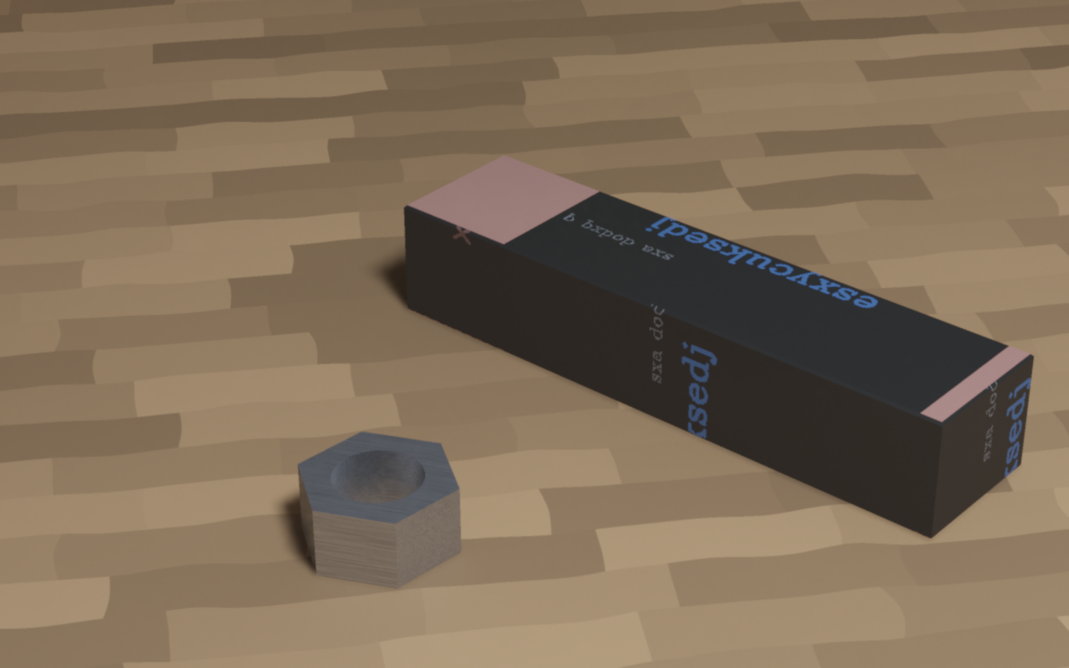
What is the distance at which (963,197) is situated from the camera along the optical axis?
786 millimetres

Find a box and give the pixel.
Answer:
(723, 341)

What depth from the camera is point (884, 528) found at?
621mm

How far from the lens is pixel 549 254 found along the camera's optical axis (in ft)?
2.220

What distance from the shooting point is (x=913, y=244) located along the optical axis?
758 mm

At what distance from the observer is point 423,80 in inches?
34.26

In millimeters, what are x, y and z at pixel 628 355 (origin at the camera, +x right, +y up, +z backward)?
(27, -6, -664)

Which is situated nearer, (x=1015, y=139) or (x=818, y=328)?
(x=818, y=328)

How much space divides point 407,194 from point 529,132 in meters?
0.063

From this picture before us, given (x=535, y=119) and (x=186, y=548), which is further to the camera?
(x=535, y=119)

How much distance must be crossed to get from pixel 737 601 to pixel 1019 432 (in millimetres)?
100

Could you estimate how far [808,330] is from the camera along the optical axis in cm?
63.8

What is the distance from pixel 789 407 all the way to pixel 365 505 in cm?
12.0

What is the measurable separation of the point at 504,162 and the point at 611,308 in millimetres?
87

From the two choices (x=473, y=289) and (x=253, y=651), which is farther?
(x=473, y=289)

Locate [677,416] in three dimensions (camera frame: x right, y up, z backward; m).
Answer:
(0.041, -0.023, -0.661)

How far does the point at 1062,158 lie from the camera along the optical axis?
31.95 inches

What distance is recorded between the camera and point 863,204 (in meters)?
0.782
